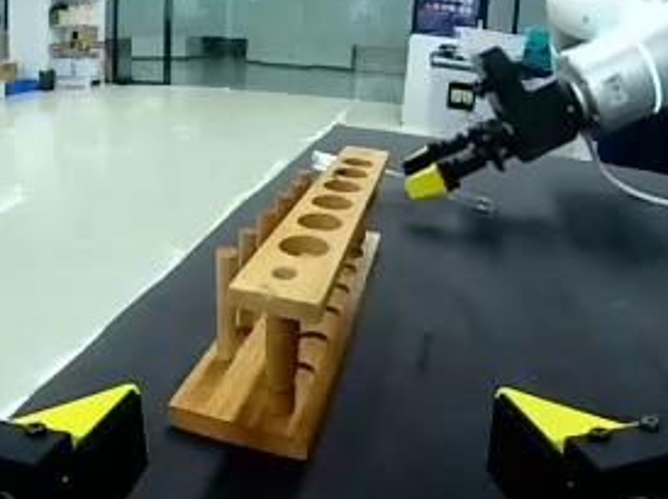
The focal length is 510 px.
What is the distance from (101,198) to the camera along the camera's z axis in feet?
9.354

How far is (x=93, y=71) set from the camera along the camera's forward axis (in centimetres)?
551.0

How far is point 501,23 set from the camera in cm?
480.9

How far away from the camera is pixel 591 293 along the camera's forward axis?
0.390 metres

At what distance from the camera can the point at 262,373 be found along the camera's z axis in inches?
10.24

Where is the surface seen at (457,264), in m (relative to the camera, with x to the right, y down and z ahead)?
(0.106, 0.013, 0.434)

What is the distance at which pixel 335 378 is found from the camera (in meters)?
0.282

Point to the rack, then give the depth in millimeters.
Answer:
(284,298), 196 millimeters

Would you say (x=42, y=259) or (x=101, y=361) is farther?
(x=42, y=259)

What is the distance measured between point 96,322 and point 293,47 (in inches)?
179.74

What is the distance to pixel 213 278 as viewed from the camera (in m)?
0.379

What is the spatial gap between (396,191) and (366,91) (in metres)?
4.879

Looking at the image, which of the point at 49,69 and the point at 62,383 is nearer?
the point at 62,383

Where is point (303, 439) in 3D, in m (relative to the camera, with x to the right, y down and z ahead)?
(-0.014, 0.087, 0.223)

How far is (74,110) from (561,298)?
17.668ft

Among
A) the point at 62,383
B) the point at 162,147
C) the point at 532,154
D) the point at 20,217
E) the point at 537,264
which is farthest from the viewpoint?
the point at 162,147

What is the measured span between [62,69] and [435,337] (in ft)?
21.435

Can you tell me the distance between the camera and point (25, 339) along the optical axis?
1.574 m
